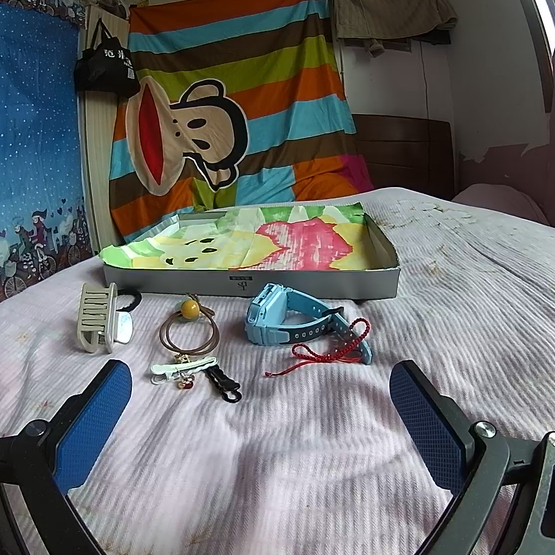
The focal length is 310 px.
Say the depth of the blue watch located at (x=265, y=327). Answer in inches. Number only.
9.4

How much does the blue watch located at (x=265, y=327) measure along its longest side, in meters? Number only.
0.078

